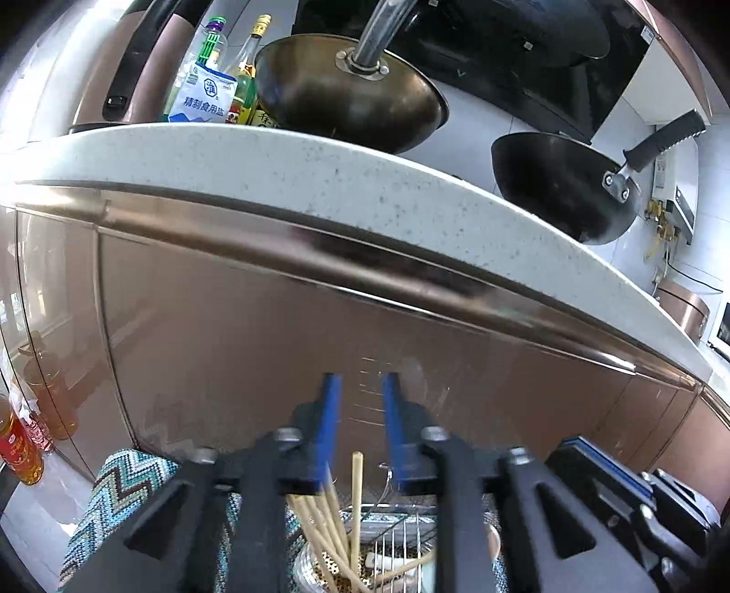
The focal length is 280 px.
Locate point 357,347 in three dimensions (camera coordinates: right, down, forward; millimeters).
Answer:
(-3, 27, 182)

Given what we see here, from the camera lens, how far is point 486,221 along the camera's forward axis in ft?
0.474

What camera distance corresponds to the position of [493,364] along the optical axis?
188mm

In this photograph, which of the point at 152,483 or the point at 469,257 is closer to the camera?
the point at 469,257

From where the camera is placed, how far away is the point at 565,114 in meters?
0.487

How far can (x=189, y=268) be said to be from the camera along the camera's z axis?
16.1 centimetres

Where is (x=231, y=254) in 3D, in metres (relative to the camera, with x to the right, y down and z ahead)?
(-0.080, -0.033, 0.157)

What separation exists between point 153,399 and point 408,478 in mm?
265

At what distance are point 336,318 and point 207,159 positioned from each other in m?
0.128

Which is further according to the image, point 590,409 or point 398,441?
point 590,409

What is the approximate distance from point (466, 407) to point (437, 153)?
66.6 centimetres

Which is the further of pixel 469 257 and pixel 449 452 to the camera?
pixel 469 257

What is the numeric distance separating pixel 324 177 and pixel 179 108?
0.374 m

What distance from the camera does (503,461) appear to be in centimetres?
6.6

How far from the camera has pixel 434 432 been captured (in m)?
0.079

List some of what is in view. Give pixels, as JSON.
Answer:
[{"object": "chopstick holder", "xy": [320, 569]}]

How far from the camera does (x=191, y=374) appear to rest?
19.4 centimetres

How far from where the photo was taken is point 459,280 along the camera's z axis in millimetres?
162
